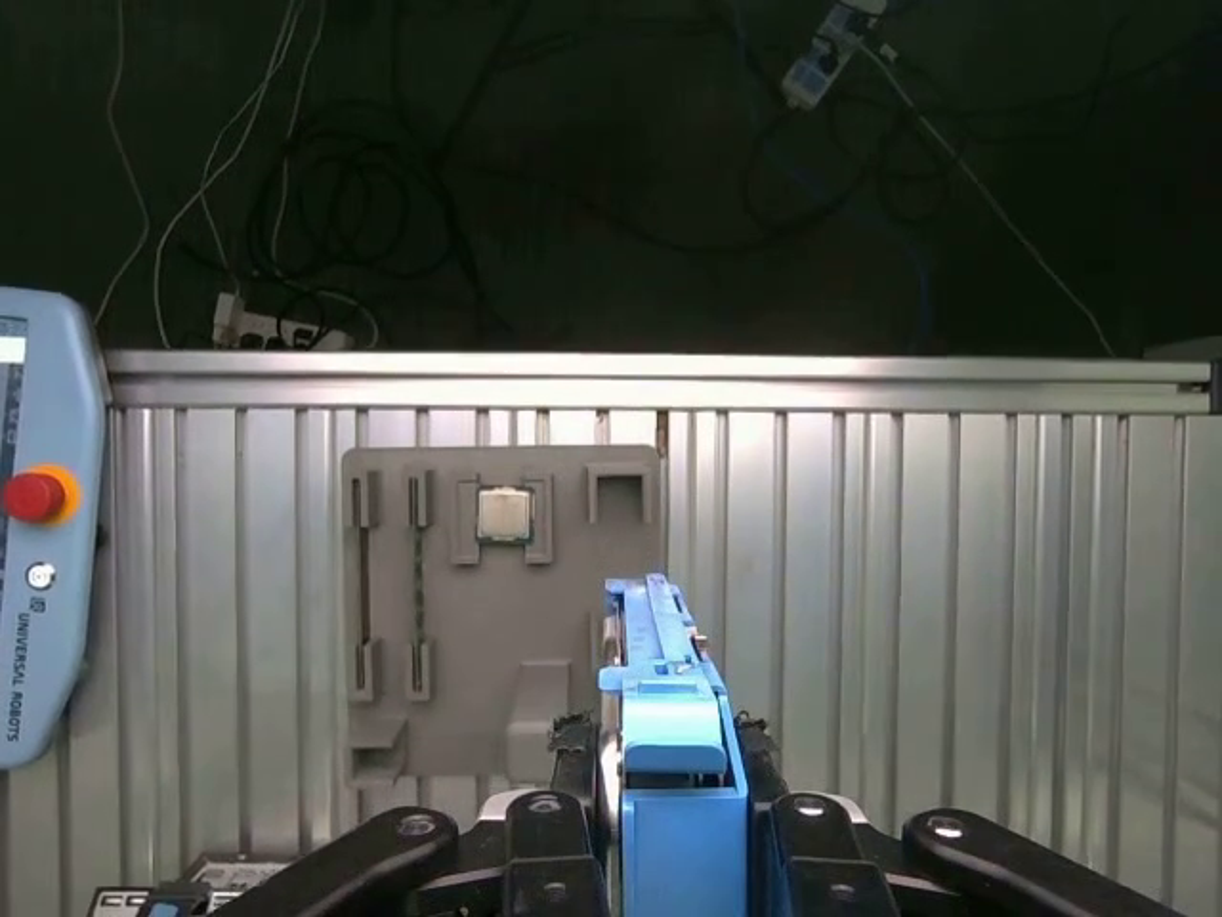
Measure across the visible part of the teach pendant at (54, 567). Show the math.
Real size ≈ 27.3 cm
Opposite edges: (54, 293), (54, 734)
Apparent size = 734 - 293 = 441 px
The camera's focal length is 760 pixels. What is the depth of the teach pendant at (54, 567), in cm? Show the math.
Depth = focal length * real size / apparent size = 760 * 27.3 / 441 = 47.0 cm
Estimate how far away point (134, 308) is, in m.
1.307
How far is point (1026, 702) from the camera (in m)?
0.515
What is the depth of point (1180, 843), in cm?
52.1
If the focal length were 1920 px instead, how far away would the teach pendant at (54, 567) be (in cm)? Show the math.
Depth = focal length * real size / apparent size = 1920 * 27.3 / 441 = 118.9 cm
